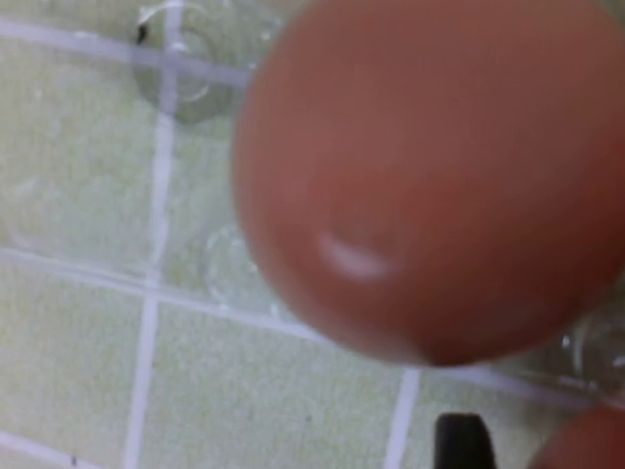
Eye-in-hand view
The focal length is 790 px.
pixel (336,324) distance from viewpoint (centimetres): 7.7
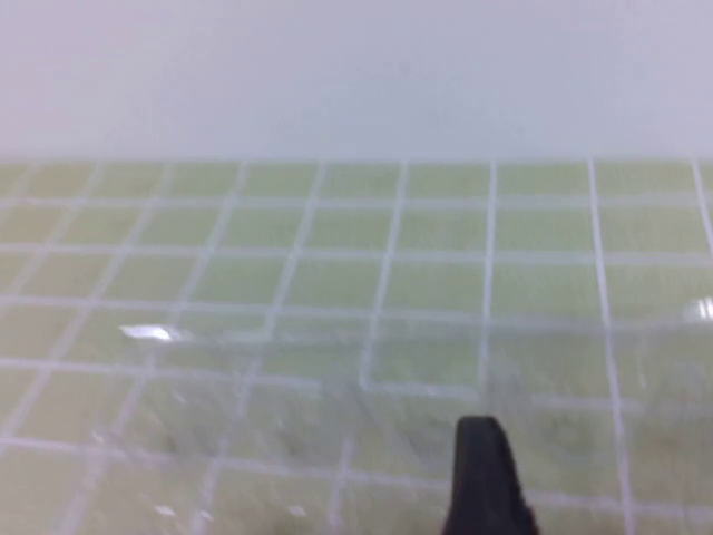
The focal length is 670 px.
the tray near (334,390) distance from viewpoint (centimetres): 28.0
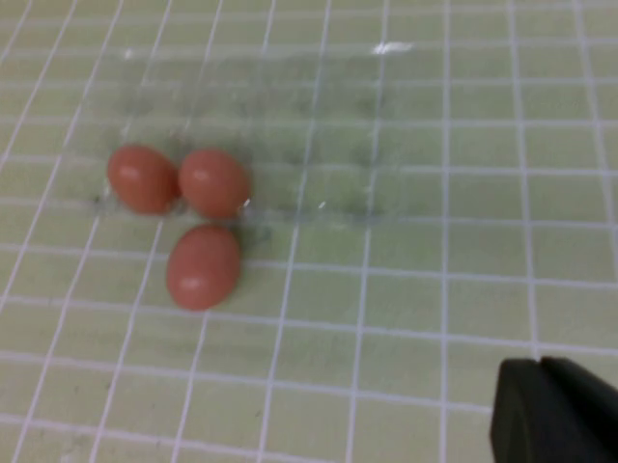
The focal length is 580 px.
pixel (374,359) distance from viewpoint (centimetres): 33.1
